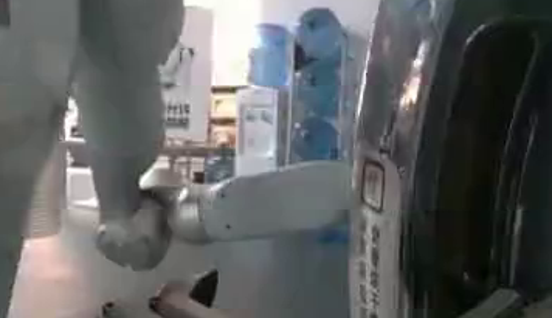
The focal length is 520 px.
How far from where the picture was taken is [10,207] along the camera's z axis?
10.26 inches

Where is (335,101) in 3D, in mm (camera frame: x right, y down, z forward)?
(390, -369, 3299)

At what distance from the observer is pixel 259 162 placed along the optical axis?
349.4 cm

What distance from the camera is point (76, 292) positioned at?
189.6 centimetres

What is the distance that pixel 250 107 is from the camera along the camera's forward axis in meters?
3.510

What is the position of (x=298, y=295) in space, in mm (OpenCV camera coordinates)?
(90, 523, 1973)

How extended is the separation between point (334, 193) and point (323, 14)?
2871 mm

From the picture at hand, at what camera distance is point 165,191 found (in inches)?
24.10

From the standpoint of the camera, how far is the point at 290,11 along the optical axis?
12.219 feet

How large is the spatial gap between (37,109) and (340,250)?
8.331 ft

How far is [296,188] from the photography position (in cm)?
54.5

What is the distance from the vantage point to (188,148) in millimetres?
3890

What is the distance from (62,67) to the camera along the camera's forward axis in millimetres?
275

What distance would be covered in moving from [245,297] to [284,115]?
1766 millimetres

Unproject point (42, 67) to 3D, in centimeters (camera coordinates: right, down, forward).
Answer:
(-11.5, -4.5, 26.2)
